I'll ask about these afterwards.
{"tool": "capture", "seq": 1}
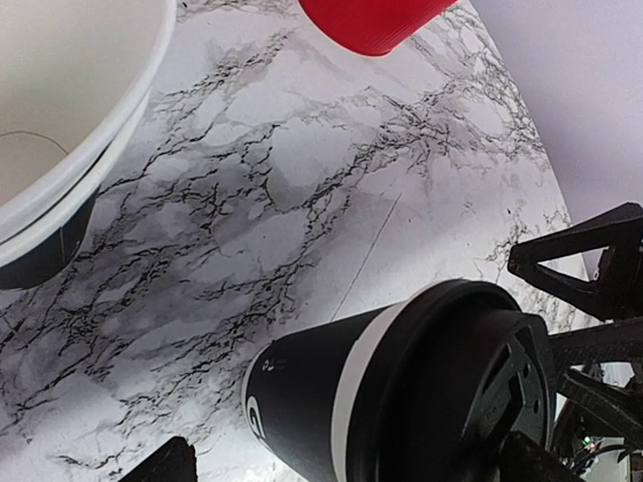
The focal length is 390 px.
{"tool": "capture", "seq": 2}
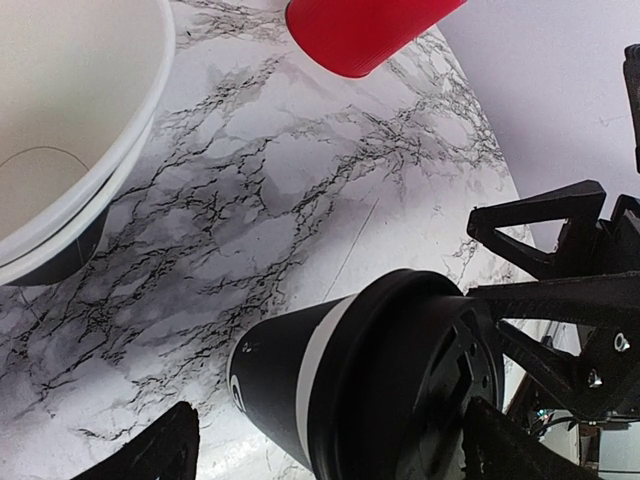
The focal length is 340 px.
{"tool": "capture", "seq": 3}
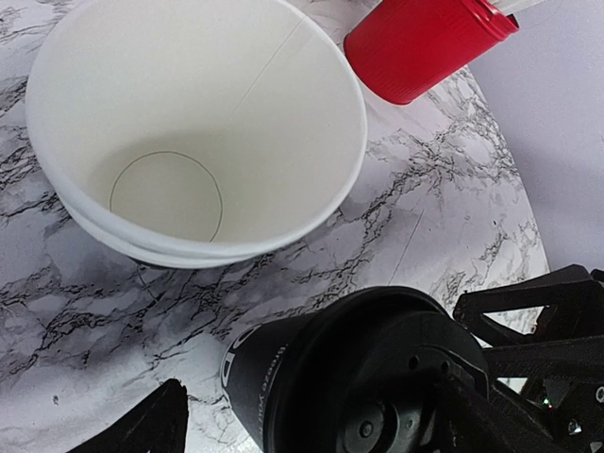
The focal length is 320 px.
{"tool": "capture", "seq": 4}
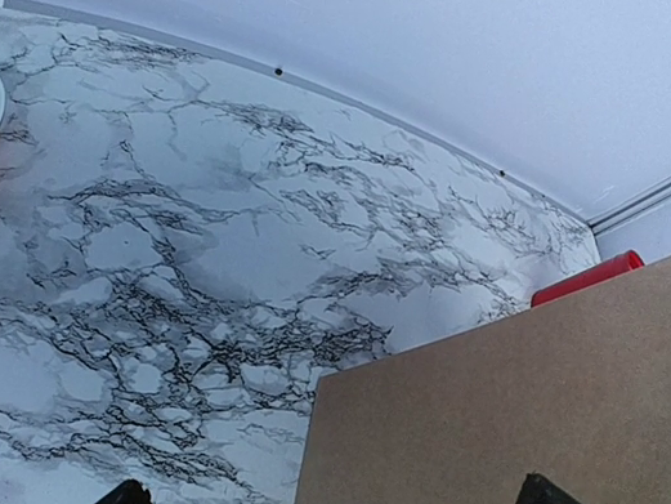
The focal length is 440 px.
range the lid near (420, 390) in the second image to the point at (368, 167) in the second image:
22.1 centimetres
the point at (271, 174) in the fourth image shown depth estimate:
40.3 centimetres
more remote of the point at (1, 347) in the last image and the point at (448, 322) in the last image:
The point at (448, 322) in the last image
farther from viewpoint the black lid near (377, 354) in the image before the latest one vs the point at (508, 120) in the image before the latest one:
The point at (508, 120) in the image before the latest one
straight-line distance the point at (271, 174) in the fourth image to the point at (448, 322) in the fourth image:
23.8 centimetres
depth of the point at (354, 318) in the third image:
9.0 centimetres
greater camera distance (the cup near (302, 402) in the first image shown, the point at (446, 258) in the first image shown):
The point at (446, 258) in the first image shown
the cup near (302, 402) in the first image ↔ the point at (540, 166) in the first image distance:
45.5 centimetres
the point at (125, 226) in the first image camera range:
16.4 centimetres
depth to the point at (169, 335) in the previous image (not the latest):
15.9 centimetres
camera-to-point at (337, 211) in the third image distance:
23.8 centimetres
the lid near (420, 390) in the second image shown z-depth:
7.4 centimetres
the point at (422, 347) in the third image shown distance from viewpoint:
8.7 centimetres
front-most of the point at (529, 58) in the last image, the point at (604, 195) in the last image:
The point at (529, 58) in the last image
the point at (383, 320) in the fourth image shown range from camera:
40.1 centimetres
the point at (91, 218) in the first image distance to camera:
15.5 centimetres
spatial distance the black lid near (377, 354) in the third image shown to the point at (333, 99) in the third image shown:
7.7 centimetres
